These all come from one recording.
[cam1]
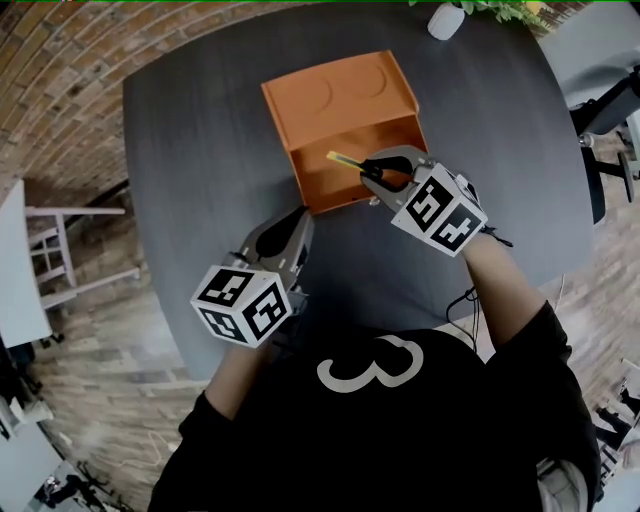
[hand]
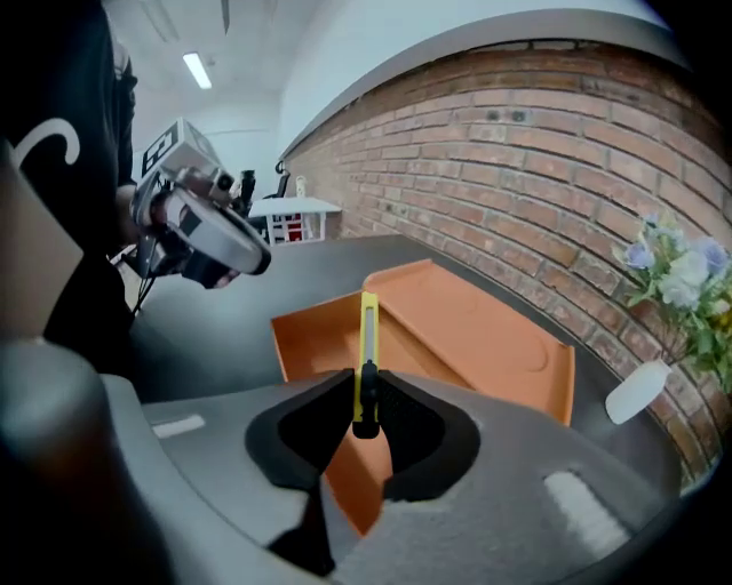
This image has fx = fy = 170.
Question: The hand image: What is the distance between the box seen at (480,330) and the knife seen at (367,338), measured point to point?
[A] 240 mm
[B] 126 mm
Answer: B

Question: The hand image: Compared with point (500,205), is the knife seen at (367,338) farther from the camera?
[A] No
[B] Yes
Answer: A

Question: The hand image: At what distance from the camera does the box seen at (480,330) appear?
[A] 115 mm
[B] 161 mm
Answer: B

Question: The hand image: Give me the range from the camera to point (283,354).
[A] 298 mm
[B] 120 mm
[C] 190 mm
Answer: C

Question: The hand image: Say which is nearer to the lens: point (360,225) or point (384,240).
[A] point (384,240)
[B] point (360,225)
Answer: A

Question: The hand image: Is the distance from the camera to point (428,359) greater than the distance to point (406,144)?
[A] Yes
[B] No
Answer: B

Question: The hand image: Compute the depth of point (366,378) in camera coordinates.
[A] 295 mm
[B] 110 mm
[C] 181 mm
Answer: B

